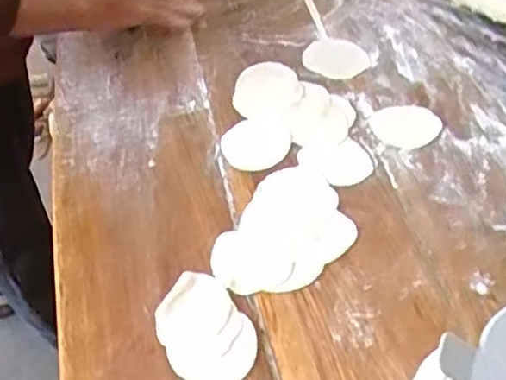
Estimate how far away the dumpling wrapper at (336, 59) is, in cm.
84.3
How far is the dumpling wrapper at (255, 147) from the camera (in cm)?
73.1
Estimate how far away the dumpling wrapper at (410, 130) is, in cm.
74.8
